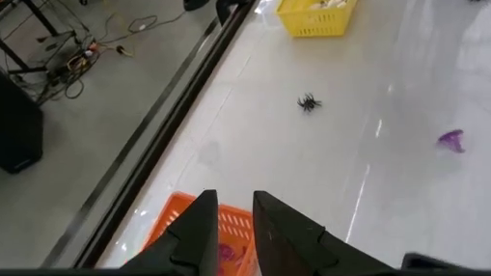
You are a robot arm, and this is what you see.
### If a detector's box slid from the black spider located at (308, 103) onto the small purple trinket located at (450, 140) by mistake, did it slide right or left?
right

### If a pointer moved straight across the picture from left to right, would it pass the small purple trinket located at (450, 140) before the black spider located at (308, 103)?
no

